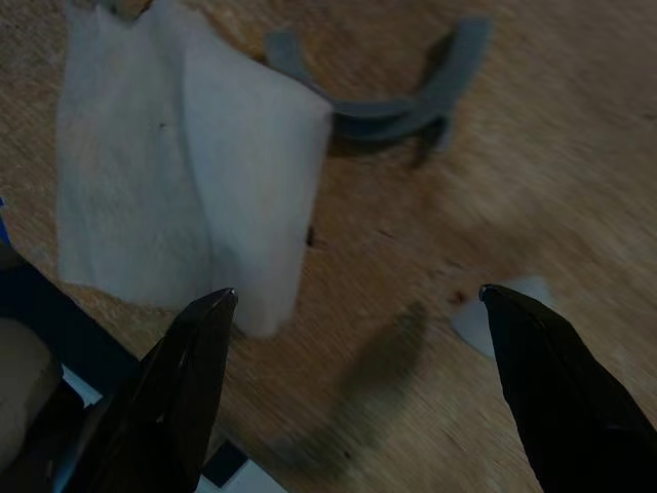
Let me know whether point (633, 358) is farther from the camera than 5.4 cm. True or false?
True
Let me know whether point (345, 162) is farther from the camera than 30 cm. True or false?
False
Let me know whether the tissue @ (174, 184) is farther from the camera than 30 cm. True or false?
False
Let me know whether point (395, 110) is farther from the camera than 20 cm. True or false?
False
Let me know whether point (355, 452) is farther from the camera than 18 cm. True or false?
False
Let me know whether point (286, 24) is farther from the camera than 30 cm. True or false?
False
